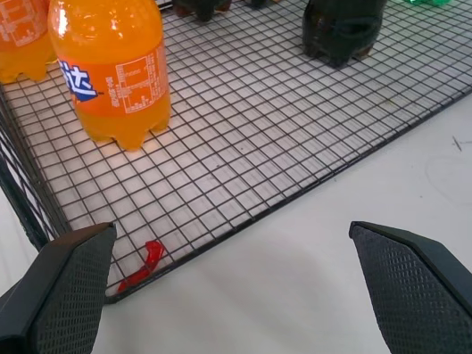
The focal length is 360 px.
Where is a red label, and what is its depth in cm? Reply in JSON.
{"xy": [115, 89], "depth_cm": 19.7}
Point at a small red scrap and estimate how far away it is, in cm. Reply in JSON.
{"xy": [154, 248], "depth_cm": 19.1}
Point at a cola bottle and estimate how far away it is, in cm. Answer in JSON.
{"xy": [343, 13], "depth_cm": 25.1}
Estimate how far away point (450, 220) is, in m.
0.20
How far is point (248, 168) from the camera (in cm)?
22.5
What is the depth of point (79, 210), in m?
0.21
